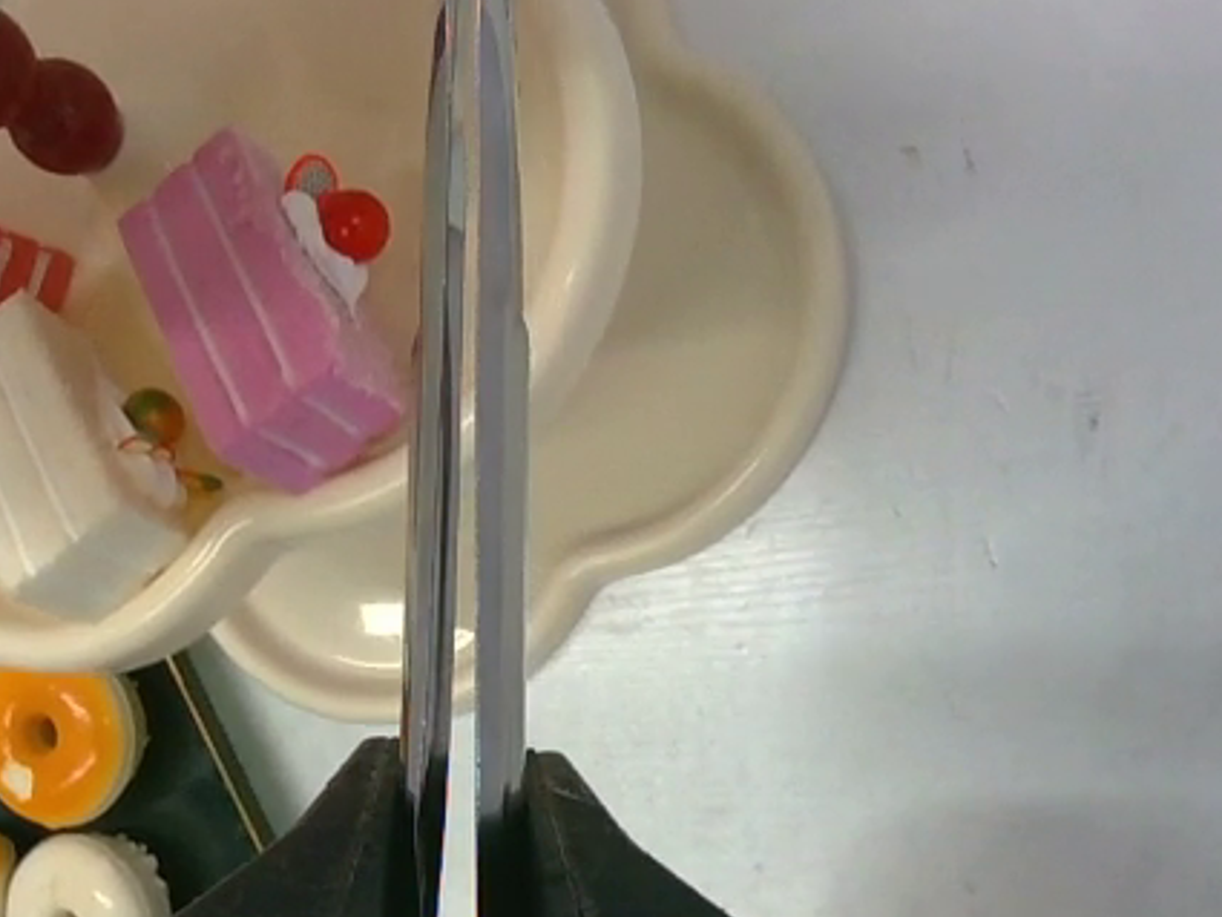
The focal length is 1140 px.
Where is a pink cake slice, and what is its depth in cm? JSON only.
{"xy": [291, 380], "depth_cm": 20.5}
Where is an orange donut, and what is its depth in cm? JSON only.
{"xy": [61, 740], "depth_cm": 41.1}
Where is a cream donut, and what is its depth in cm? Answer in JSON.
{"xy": [84, 898], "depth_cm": 40.9}
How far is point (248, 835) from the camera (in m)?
0.398
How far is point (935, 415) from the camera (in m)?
0.324
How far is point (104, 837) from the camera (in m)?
0.421
